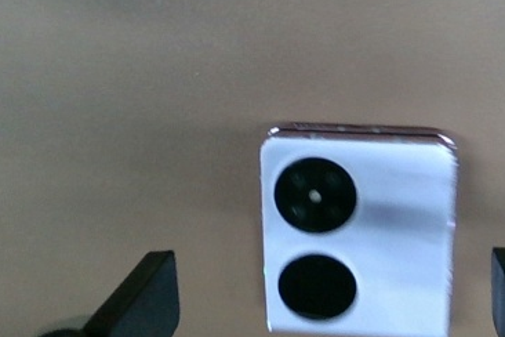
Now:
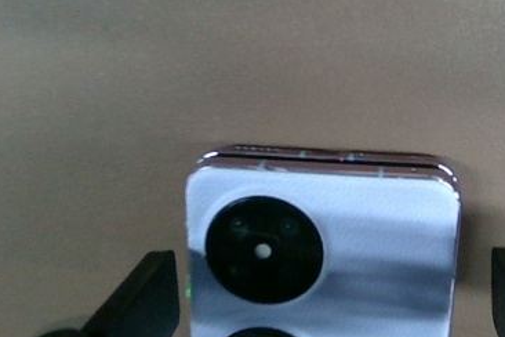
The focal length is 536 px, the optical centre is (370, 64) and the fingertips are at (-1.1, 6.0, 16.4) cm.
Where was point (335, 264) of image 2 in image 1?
[366, 207]
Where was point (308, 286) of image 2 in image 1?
[347, 222]
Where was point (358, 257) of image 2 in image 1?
[382, 202]
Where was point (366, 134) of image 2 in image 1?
[386, 112]
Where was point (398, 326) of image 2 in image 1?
[413, 252]
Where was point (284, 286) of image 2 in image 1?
[330, 222]
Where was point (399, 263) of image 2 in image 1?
[413, 206]
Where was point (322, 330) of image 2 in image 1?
[357, 256]
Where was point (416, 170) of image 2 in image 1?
[424, 138]
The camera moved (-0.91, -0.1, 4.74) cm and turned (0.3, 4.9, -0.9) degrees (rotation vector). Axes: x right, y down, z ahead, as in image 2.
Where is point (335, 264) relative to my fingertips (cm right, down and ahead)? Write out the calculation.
Match in image 1: (366, 207)
Lens distortion: small
Without the rotation = (366, 207) rotated by (-0.3, -4.9, 0.9) degrees = (318, 210)
Disparity in y = 210 − 264 = -54 px
Pixels from centre = 210 − 64 = 146 px
Depth = (focal length × move down − pixels from centre × move ahead) / disparity = (536 × (-0.1) − 146 × 4.74) / (-54) = (-53.6 − 692.04) / (-54) = -745.64 / (-54) = 13.8 cm
Right of the camera = (x − centre x) × depth / focal length = (335 − 370) × 13.8 / 536 = -0.9 cm
Down from the camera = (y − centre y) × depth / focal length = (264 − 64) × 13.8 / 536 = 5.1 cm
Offset = (right, down, depth) − fingertips = (-0.9, 5.1, 13.8) − (-1.1, 6.0, 16.4) = (0.2, -0.9, -2.6) cm
Between the fingers? maybe
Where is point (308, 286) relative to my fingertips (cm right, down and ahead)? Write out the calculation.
Match in image 1: (347, 222)
Lens distortion: small
Without the rotation = (347, 222) rotated by (-0.3, -4.9, 0.9) degrees = (298, 226)
Disparity in y = 226 − 286 = -60 px
Pixels from centre = 226 − 64 = 162 px
Depth = (focal length × move down − pixels from centre × move ahead) / disparity = (536 × (-0.1) − 162 × 4.74) / (-60) = (-53.6 − 767.88) / (-60) = -821.48 / (-60) = 13.7 cm
Right of the camera = (x − centre x) × depth / focal length = (308 − 370) × 13.7 / 536 = -1.6 cm
Down from the camera = (y − centre y) × depth / focal length = (286 − 64) × 13.7 / 536 = 5.7 cm
Offset = (right, down, depth) − fingertips = (-1.6, 5.7, 13.7) − (-1.1, 6.0, 16.4) = (-0.5, -0.3, -2.7) cm
Between the fingers? maybe
